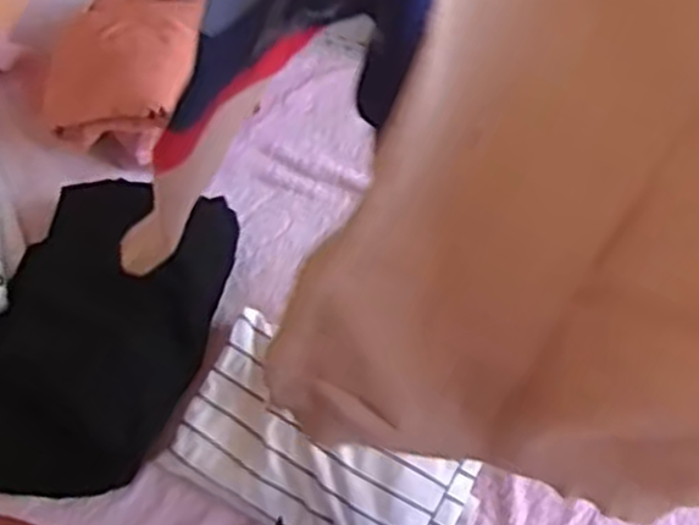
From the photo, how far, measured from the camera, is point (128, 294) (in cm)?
92.6

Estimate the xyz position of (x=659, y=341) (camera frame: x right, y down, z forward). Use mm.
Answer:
(200, 51, 563)

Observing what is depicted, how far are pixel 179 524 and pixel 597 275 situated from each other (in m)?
0.493

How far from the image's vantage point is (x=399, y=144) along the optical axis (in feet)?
1.302

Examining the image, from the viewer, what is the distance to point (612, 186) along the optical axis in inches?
19.32

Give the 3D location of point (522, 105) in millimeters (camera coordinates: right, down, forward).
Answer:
(88, -79, 440)

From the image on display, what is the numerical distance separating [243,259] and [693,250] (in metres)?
0.557

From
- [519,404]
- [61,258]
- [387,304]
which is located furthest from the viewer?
[61,258]

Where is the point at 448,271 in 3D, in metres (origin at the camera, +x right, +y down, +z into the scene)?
(0.061, 0.005, 0.539)

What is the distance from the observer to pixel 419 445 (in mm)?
703

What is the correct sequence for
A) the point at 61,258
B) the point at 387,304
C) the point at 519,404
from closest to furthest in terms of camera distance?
1. the point at 387,304
2. the point at 519,404
3. the point at 61,258

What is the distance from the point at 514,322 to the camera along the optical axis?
0.611m

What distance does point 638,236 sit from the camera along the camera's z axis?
0.523 meters

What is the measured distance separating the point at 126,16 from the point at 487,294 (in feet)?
1.820

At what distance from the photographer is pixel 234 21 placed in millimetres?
405

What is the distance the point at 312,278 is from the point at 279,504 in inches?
15.70

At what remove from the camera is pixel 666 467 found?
64.8cm

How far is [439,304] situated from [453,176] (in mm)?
125

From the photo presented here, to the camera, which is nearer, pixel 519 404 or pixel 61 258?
pixel 519 404

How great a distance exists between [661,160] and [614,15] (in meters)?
0.101

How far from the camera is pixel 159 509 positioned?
2.854 ft
